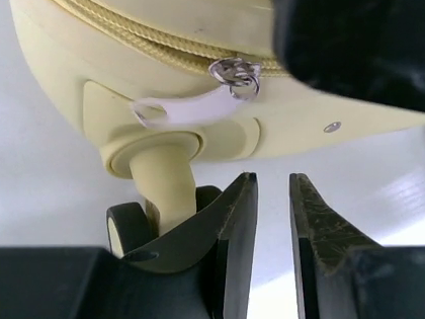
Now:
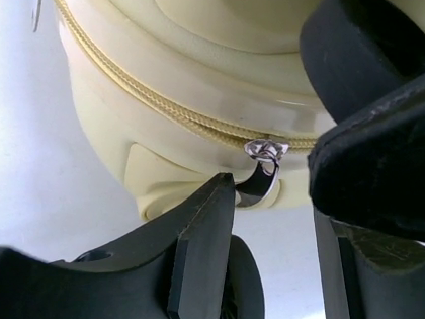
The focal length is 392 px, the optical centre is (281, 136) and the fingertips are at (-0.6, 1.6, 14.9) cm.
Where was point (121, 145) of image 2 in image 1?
[74, 85]
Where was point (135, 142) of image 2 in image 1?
[88, 79]
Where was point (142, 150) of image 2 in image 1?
[97, 88]
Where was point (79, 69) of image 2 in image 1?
out of view
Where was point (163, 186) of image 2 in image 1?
[126, 131]
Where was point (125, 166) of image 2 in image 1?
[82, 111]
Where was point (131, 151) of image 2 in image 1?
[85, 91]
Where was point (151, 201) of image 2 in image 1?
[115, 149]
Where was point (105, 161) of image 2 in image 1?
[61, 108]
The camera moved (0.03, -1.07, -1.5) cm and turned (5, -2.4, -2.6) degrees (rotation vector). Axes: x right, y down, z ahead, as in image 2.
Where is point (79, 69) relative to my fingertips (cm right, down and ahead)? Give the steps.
In image 1: out of view, so can't triangulate
Depth by eye ~ 13.7 cm
Right of the camera = (x - centre x) * depth / focal length = (79 - 281) * 13.7 / 392 = -7.1 cm
Down from the camera = (y - centre y) * depth / focal length = (69 - 136) * 13.7 / 392 = -2.3 cm
From the fingertips = (right, down, depth) - fingertips = (-7.1, -2.3, 13.7) - (-0.6, 1.6, 14.9) = (-6.5, -3.9, -1.2) cm
Between the fingers? no
